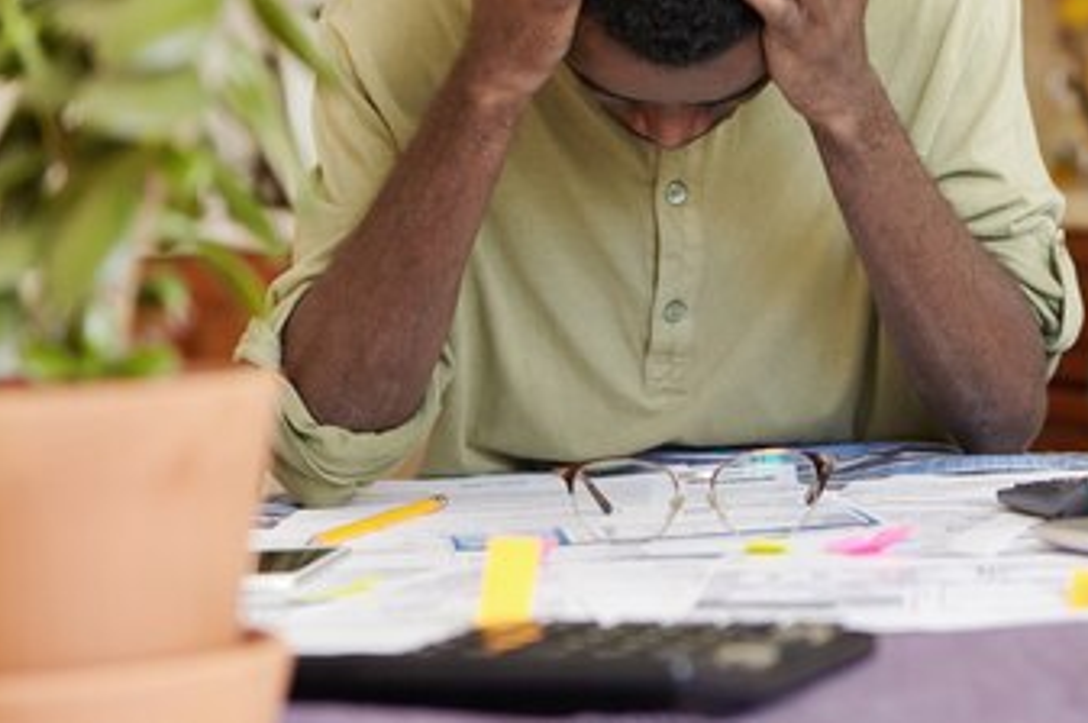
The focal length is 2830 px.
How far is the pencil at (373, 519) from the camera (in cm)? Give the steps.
Opposite edges: (315, 543), (447, 498)
Physical size parallel to the image plane: about 6.8 cm
Size in pixels = sqrt((447 - 315)^2 + (543 - 498)^2) = 139 px
Depth = focal length * physical size / size in pixels = 2830 * 6.8 / 139 = 138.4 cm
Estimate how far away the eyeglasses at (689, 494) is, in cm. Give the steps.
Opposite edges: (556, 529), (858, 510)
Physical size parallel to the image plane: about 15.3 cm
Size in pixels = sqrt((858 - 556)^2 + (529 - 510)^2) = 303 px
Depth = focal length * physical size / size in pixels = 2830 * 15.3 / 303 = 142.9 cm
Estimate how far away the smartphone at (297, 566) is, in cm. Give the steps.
Opposite edges: (254, 558), (348, 552)
Physical size parallel to the image plane: about 4.2 cm
Size in pixels = sqrt((348 - 254)^2 + (558 - 552)^2) = 94 px
Depth = focal length * physical size / size in pixels = 2830 * 4.2 / 94 = 126.4 cm
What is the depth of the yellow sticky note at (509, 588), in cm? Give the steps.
Opposite edges: (516, 535), (501, 628)
Physical size parallel to the image plane: about 3.8 cm
Size in pixels = sqrt((516 - 501)^2 + (628 - 535)^2) = 94 px
Depth = focal length * physical size / size in pixels = 2830 * 3.8 / 94 = 114.4 cm
